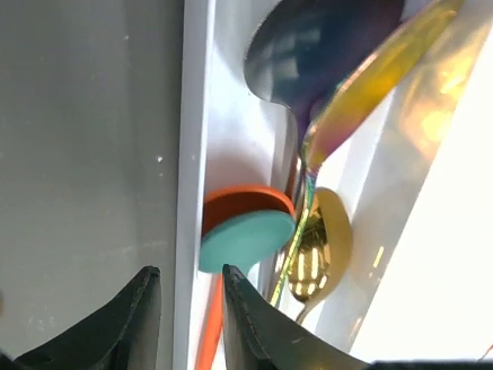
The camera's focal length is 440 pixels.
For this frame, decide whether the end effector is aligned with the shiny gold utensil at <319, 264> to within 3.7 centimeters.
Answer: nope
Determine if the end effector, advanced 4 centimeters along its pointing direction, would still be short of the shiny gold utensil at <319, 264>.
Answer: nope
